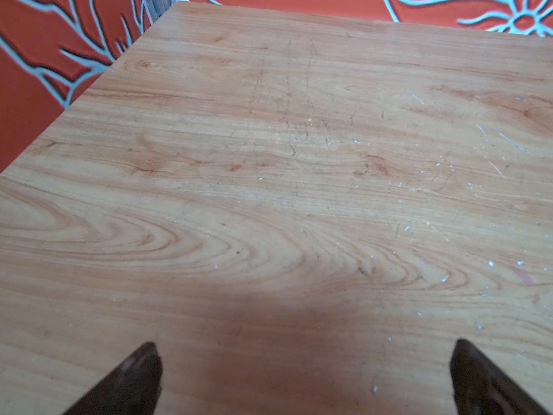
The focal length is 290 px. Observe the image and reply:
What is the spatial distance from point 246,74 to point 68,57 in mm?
199

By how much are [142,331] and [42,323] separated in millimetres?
58

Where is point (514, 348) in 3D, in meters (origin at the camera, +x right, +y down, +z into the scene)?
(0.129, 0.071, 0.150)

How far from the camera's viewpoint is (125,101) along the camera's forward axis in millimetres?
291

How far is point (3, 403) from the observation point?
0.159 m

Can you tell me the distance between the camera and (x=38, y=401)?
158mm

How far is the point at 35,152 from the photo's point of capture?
0.841ft

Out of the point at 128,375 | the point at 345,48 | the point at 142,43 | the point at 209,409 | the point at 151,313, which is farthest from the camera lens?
the point at 142,43

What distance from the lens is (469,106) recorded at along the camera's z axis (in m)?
0.259

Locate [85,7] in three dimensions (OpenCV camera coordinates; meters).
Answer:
(-0.216, -0.214, 0.340)

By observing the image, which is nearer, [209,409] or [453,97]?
[209,409]

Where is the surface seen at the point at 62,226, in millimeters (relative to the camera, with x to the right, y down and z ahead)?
(-146, 11, 215)

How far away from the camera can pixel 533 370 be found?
0.144 meters

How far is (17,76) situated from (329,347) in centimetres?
35.3

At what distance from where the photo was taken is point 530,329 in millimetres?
155

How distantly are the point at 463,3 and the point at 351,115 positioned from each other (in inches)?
10.15

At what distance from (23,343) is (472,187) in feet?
0.981

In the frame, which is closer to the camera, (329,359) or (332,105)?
(329,359)

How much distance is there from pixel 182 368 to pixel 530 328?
19.1 centimetres

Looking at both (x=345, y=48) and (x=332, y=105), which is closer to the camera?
(x=332, y=105)

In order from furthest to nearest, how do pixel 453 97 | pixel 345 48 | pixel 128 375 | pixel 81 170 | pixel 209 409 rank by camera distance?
1. pixel 345 48
2. pixel 453 97
3. pixel 81 170
4. pixel 209 409
5. pixel 128 375

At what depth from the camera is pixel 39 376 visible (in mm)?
164

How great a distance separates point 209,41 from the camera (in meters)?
0.349
